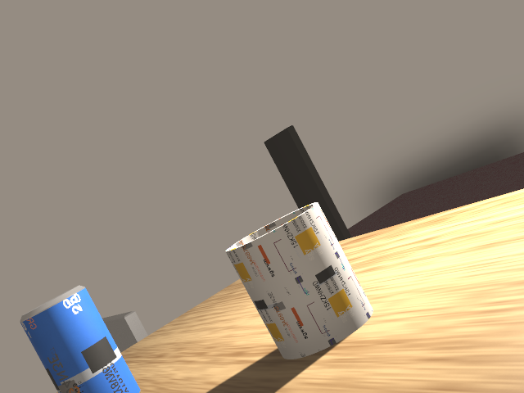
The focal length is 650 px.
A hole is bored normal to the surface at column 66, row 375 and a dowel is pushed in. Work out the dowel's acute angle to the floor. 0°
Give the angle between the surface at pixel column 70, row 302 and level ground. 90°
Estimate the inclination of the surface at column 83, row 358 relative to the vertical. 0°
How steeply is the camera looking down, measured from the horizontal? 2°
